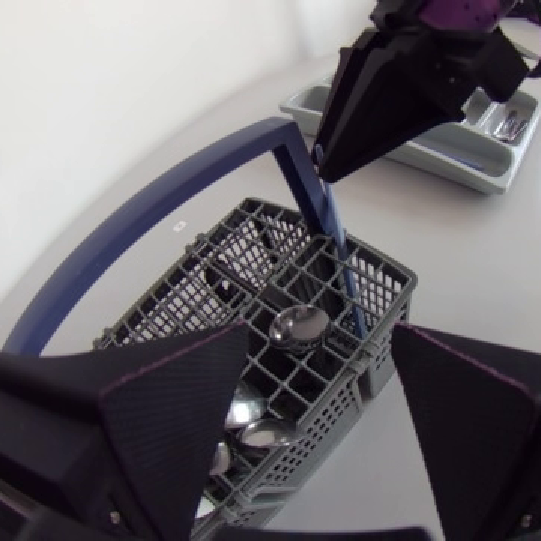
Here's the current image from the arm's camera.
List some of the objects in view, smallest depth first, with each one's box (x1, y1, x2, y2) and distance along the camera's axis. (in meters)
1. metal spoon: [239, 418, 305, 448]; 0.127 m
2. metal spoon: [209, 440, 231, 475]; 0.130 m
3. metal spoon: [225, 382, 267, 428]; 0.142 m
4. metal spoon: [269, 305, 331, 355]; 0.166 m

